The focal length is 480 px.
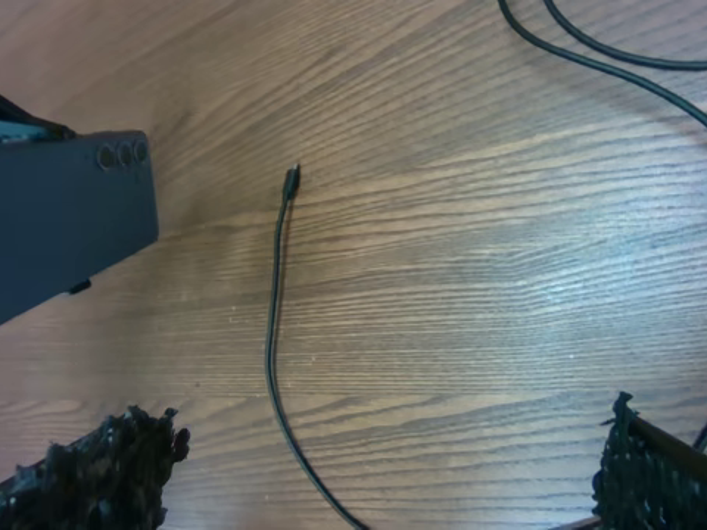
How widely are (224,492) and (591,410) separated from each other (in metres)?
0.321

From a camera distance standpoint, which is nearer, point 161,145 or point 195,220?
point 195,220

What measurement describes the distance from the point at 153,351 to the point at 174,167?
0.616 ft

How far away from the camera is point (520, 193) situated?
0.996 feet

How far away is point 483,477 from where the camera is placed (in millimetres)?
305

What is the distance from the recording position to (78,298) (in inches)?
22.86

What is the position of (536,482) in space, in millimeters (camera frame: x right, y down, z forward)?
(113, 134, 286)

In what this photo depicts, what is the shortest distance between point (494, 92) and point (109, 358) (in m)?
0.476

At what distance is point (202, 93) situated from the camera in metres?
0.485

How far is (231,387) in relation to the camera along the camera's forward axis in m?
0.434

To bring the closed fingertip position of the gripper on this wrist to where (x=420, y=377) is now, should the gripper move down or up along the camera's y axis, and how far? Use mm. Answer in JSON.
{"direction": "down", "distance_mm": 45}

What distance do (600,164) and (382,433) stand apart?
0.771 ft

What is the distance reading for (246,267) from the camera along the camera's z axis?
43.4 centimetres

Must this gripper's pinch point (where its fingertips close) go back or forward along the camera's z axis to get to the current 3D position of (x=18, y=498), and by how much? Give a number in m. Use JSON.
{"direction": "back", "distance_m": 0.032}

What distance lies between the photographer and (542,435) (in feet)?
0.939

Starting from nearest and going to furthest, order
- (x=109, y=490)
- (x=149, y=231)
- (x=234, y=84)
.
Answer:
(x=109, y=490) → (x=149, y=231) → (x=234, y=84)

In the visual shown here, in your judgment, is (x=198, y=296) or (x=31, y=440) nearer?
(x=198, y=296)

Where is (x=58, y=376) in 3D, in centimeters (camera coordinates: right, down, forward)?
(-35.1, 13.3, 59.6)

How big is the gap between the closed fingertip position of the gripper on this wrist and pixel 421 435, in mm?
254

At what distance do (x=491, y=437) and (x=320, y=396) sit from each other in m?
0.139

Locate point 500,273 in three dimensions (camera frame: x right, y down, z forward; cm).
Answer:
(9.7, 0.5, 30.8)

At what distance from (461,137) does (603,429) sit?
0.680ft

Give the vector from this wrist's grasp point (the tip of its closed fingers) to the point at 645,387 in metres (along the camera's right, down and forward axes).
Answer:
(0.158, 0.035, 0.162)

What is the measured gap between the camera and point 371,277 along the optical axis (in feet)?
1.186

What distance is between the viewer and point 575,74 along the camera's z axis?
29.0 centimetres

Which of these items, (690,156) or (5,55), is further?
(5,55)

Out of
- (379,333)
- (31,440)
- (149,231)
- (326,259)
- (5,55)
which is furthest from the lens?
(5,55)
